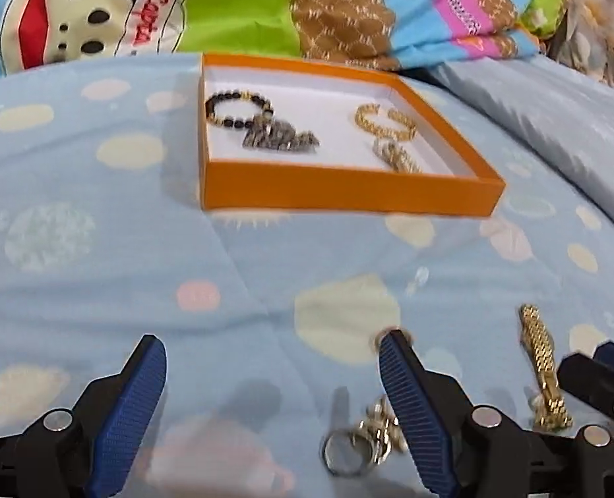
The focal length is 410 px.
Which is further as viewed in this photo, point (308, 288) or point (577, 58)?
point (577, 58)

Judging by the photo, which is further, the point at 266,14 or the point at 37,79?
the point at 266,14

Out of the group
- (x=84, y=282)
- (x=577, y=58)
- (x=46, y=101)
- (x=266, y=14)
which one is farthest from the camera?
(x=577, y=58)

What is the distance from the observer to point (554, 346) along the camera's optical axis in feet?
0.643

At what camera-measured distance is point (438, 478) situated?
0.240 ft

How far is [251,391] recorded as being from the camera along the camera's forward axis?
0.491 ft

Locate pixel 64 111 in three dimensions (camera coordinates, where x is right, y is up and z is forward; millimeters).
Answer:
(-193, 110, 271)

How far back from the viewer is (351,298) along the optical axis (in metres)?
0.195

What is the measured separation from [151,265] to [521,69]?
2.405ft

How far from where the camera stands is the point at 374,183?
0.236 m

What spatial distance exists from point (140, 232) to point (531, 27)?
3.483ft

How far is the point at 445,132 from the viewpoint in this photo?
0.328 metres

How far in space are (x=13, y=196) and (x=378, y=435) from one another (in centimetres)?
22.9

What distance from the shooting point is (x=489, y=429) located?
7.3cm

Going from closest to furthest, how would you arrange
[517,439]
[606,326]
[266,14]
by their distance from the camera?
[517,439]
[606,326]
[266,14]

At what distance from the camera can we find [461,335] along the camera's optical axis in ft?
0.633

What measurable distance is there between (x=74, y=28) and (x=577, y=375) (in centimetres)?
48.0

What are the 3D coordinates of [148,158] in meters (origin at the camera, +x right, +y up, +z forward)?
(-0.102, 0.059, 0.245)

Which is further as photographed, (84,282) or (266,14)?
(266,14)

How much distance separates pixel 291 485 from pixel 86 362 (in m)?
0.091

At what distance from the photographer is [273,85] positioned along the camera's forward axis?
0.376m

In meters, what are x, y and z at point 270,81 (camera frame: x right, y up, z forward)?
(-0.034, 0.164, 0.374)

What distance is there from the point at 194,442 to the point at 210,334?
4.8 centimetres
